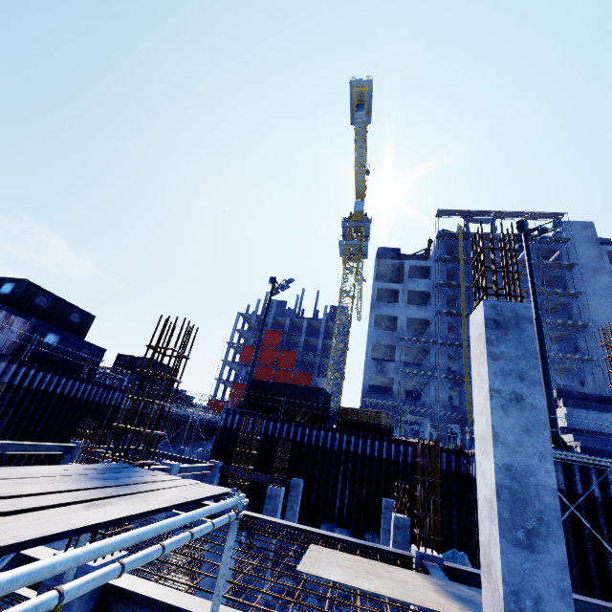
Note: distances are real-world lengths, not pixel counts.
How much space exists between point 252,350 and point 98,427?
142ft

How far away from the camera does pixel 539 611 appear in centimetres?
290

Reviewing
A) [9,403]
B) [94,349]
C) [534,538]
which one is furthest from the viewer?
[94,349]

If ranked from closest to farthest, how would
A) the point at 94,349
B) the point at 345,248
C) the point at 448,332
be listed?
the point at 94,349 → the point at 448,332 → the point at 345,248

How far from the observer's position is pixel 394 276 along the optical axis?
46.9m

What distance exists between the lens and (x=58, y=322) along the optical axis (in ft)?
74.6

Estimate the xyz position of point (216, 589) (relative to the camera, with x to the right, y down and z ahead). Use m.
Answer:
(-0.79, 2.50, 2.69)

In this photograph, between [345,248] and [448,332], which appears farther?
[345,248]

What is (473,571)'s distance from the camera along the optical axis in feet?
22.8

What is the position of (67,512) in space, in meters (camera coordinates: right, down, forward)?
(-1.26, 1.09, 1.62)

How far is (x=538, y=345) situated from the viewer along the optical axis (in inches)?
536

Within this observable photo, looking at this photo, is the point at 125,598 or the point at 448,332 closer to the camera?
the point at 125,598

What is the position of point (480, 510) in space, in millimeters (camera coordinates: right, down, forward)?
(2114, 2473, 3707)

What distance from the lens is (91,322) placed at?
25344 mm

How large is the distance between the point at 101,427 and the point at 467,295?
40.5m

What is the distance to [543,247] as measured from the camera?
133 feet

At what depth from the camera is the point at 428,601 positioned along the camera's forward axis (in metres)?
4.77

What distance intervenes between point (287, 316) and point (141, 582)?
69723mm

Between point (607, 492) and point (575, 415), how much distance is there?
4.71 meters

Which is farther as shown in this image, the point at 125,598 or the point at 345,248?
the point at 345,248

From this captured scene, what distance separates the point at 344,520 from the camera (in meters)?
17.8

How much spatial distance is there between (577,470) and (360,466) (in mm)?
11032

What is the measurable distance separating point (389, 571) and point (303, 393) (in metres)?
17.0
